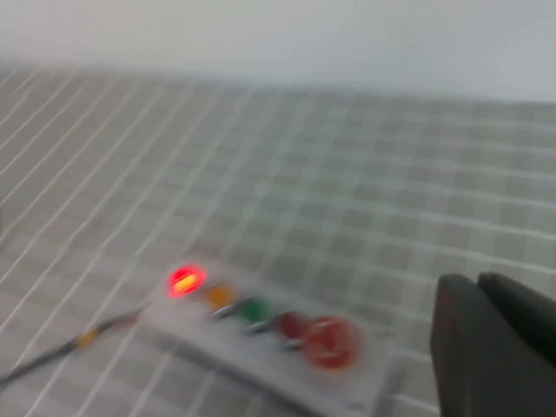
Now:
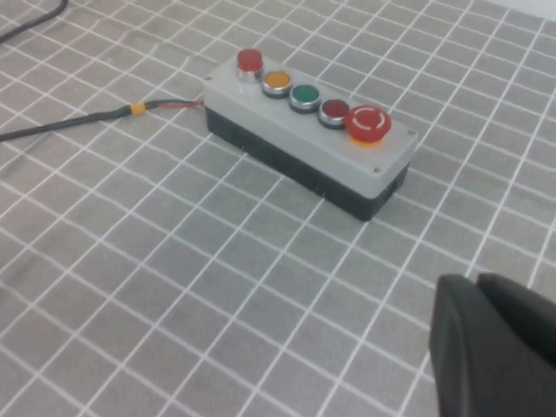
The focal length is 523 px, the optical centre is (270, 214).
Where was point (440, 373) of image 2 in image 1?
on the gripper
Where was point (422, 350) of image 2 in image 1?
out of view
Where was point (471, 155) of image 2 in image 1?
hidden
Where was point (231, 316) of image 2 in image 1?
out of view
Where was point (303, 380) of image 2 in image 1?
out of view
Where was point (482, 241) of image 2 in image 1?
out of view
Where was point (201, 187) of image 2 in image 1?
out of view
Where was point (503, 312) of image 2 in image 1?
on the gripper
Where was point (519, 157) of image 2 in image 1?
hidden
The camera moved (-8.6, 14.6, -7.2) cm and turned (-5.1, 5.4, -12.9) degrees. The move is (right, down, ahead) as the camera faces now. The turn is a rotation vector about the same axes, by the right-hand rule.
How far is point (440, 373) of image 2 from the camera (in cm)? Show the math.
Same point in image 1: it moves with the camera, so can't triangulate
Depth ≈ 11.0 cm
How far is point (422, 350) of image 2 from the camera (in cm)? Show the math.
Same point in image 1: out of view, so can't triangulate
Depth ≈ 40.9 cm
